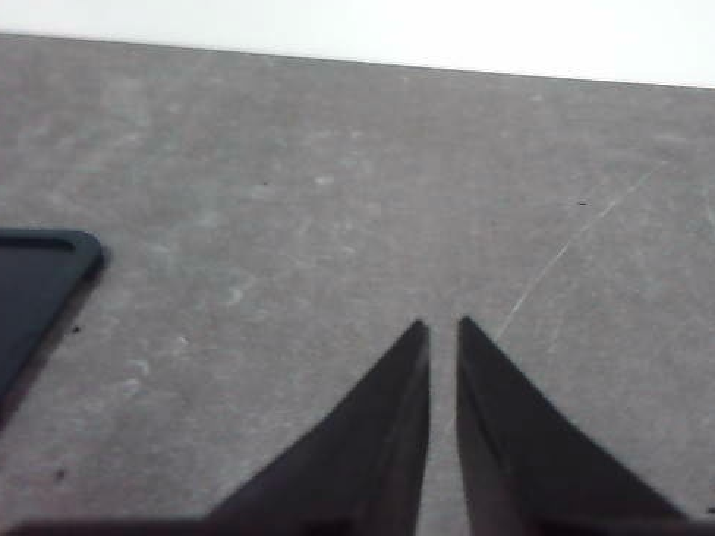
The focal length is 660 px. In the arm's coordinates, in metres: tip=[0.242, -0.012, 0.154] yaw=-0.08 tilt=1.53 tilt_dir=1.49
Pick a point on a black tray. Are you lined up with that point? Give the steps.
Black tray: at (10, 315)
Where the gripper would land if it went straight down: below the image
Error right in the image ~ -0.202 m
Error up in the image ~ 0.162 m
Image right, in the arm's axes = (cos(yaw), sin(yaw)) = (cos(-0.08), sin(-0.08)) = (0.997, -0.080)
Image up, in the arm's axes = (-sin(yaw), cos(yaw)) = (0.080, 0.997)
Move = error right * image right + error up * image up = -0.202 * (0.997, -0.080) + 0.162 * (0.080, 0.997) = (-0.188, 0.178) m
Goal = tip + move = (0.242, -0.012) + (-0.188, 0.178) = (0.054, 0.166) m
Length of the move = sqrt((-0.188)**2 + 0.178**2) = 0.259 m
Lined up (within 0.02 m)? 0.259 >= 0.02, so no
